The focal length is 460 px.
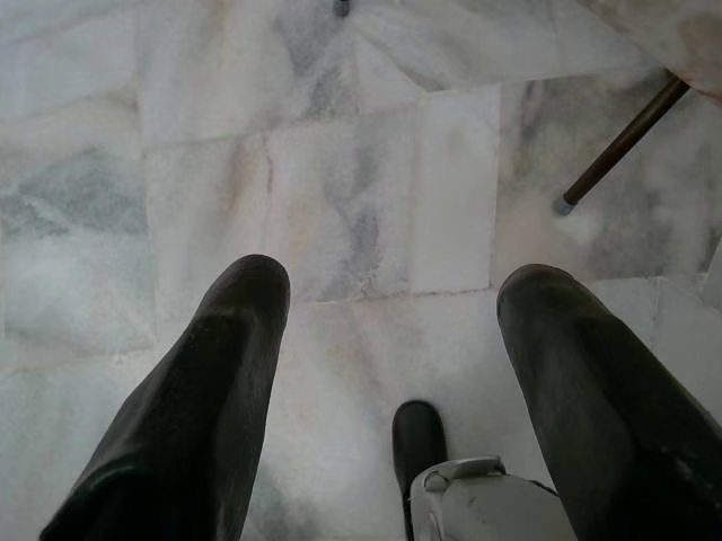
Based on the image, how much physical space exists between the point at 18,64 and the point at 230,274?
0.981 m

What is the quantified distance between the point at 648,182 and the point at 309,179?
483 millimetres

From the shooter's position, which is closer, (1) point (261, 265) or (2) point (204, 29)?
(1) point (261, 265)

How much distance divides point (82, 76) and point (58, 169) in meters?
0.170

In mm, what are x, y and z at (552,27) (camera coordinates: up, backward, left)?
(360, -686, -282)

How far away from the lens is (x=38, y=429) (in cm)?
67.7

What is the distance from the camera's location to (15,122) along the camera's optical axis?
2.532ft

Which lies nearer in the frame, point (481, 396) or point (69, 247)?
point (481, 396)

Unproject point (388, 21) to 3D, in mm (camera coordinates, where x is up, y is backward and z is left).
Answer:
(382, -711, -36)

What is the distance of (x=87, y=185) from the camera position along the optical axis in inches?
28.68

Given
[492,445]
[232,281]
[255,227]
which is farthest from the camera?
[255,227]

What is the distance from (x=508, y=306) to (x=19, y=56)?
1.024 meters

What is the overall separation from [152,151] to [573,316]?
0.770 metres

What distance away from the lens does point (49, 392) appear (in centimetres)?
68.2

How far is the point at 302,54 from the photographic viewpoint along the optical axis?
2.355 feet

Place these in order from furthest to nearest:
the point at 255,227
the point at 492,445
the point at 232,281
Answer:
the point at 255,227
the point at 492,445
the point at 232,281

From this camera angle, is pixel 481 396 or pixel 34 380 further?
pixel 34 380

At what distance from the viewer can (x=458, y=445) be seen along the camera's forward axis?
0.607m

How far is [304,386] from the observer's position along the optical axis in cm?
63.9

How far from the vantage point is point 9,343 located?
2.303 feet

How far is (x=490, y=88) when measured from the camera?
678 mm

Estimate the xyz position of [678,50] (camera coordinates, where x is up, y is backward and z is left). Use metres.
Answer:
(0.185, -0.390, -0.269)

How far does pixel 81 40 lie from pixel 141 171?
0.288 meters
